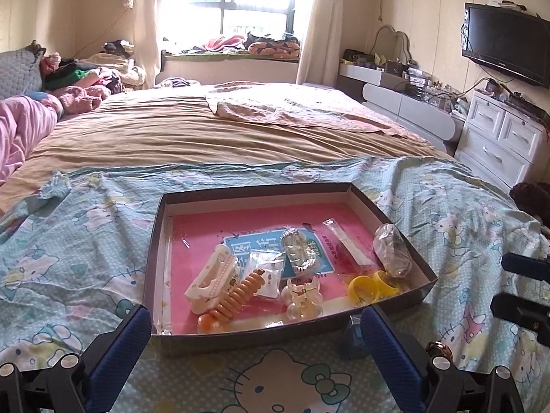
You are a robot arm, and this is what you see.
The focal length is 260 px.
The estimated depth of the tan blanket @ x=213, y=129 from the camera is 694 millimeters.
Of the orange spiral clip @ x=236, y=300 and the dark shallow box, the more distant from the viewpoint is the orange spiral clip.
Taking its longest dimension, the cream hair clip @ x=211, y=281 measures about 73 millimeters.
